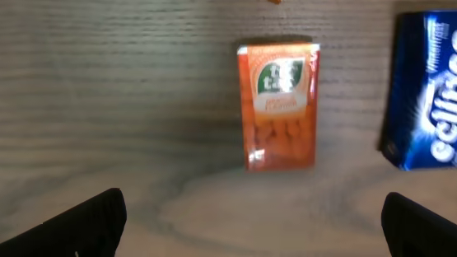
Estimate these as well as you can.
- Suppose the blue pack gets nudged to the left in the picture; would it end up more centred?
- Yes
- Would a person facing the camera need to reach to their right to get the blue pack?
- No
